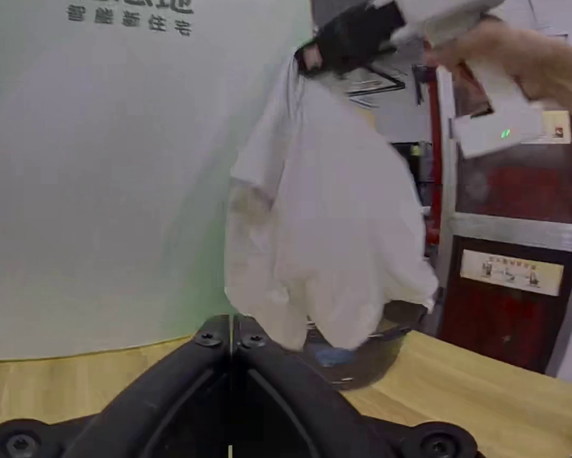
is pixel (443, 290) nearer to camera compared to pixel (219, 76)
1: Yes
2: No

2

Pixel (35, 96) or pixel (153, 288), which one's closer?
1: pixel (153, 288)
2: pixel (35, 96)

2

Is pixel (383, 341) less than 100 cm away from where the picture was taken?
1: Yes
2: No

1

